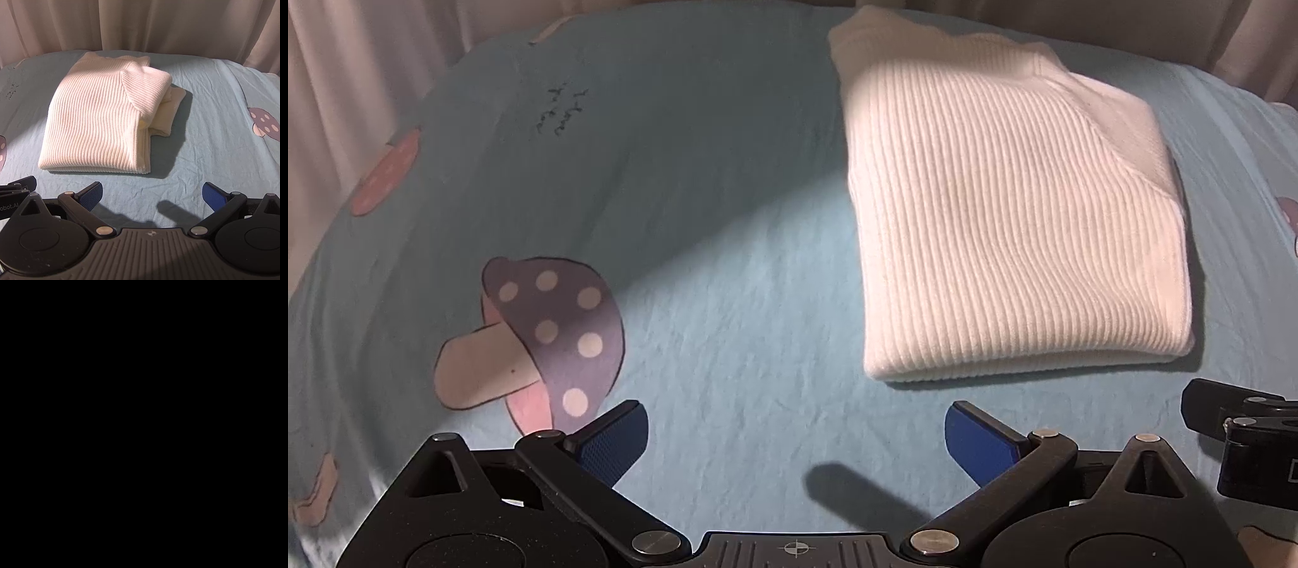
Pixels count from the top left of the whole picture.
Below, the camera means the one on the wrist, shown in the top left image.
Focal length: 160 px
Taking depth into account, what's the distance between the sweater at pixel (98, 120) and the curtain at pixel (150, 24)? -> roughly 38.2 cm
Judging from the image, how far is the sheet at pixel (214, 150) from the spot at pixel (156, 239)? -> roughly 21.4 cm
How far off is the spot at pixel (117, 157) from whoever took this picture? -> roughly 20.0 cm
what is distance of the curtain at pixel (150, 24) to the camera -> roughly 39.9 cm
